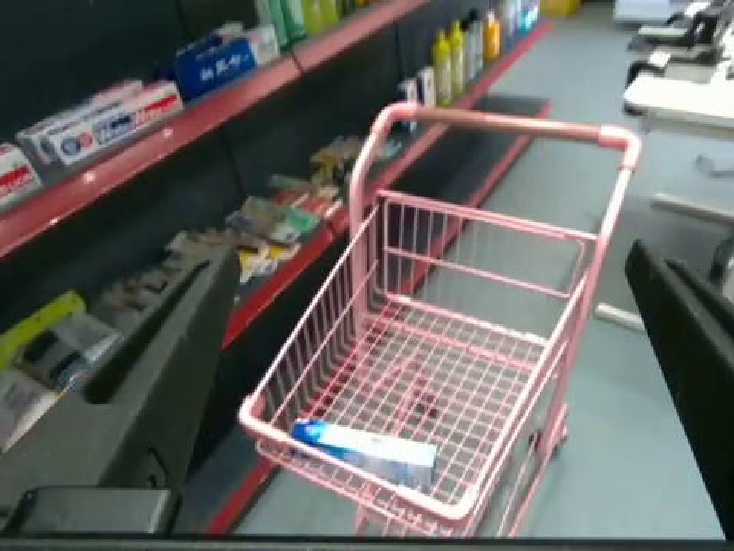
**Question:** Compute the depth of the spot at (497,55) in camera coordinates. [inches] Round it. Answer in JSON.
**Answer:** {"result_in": 76}

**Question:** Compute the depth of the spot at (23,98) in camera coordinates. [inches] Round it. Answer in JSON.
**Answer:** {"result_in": 37}

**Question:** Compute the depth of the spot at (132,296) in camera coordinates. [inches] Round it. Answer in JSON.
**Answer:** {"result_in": 44}

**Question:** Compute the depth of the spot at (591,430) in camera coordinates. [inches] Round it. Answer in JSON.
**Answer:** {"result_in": 52}

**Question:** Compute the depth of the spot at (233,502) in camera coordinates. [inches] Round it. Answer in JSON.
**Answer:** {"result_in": 48}

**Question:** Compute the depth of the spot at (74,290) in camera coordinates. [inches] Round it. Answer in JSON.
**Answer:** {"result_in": 44}

